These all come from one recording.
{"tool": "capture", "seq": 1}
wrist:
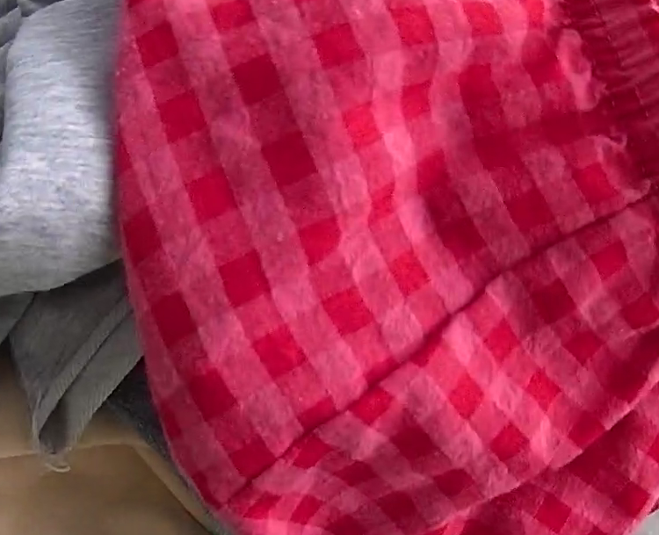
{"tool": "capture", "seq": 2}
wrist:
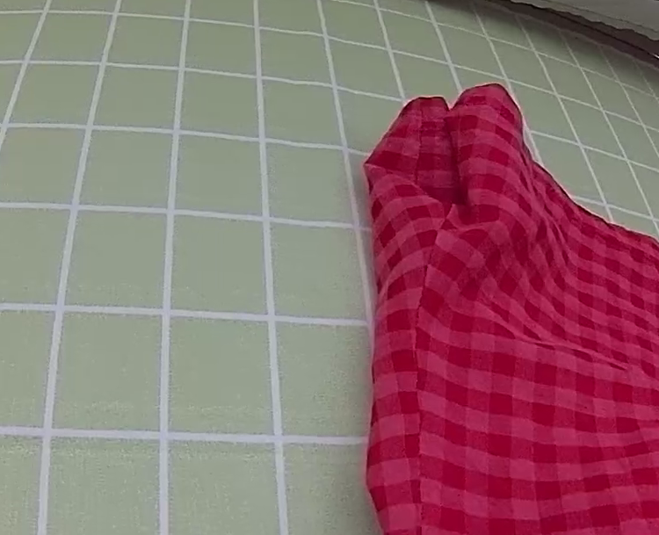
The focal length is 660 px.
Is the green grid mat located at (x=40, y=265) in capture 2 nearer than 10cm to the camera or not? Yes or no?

No.

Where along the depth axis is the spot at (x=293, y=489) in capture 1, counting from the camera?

11.9cm, roughly.

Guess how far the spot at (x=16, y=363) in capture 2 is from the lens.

The camera is 20.1cm from the spot at (x=16, y=363) in capture 2.

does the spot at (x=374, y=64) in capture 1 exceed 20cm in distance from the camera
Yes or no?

No.

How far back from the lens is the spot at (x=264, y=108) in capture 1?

Close to 11.4cm.

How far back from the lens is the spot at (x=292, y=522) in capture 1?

12.0cm or so.

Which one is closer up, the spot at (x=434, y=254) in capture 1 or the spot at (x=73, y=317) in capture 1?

Should be the spot at (x=434, y=254) in capture 1.

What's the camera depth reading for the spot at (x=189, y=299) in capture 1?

The spot at (x=189, y=299) in capture 1 sits about 11.2cm away.

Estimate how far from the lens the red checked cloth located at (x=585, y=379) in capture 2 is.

Its depth is about 23.0cm.

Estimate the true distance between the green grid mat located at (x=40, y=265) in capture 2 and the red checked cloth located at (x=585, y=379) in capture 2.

Approximately 20.3cm.

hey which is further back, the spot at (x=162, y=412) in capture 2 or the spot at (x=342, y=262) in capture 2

the spot at (x=342, y=262) in capture 2

